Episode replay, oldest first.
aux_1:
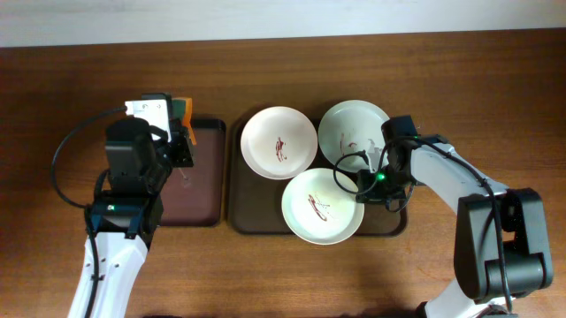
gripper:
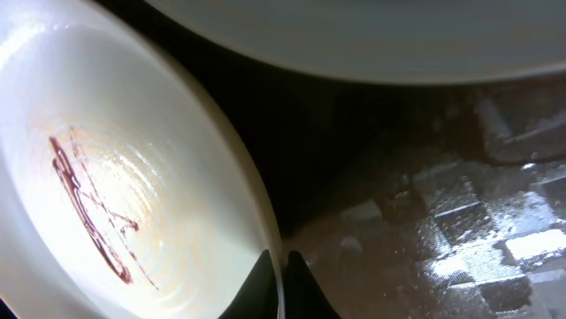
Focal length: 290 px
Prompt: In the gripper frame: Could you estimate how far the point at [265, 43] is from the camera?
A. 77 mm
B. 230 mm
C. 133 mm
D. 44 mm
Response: A. 77 mm

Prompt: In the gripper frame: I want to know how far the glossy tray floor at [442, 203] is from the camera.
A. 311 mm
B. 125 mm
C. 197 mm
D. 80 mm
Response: D. 80 mm

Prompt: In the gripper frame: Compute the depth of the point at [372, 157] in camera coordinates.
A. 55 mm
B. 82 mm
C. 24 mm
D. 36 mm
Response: B. 82 mm

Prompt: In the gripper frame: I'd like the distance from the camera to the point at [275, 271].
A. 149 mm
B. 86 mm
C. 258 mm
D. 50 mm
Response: B. 86 mm

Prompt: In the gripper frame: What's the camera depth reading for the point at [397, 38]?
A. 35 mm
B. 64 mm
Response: B. 64 mm

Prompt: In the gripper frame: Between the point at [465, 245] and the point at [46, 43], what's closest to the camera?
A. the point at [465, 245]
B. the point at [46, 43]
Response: A. the point at [465, 245]

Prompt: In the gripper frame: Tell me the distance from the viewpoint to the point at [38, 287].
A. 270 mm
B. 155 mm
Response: B. 155 mm

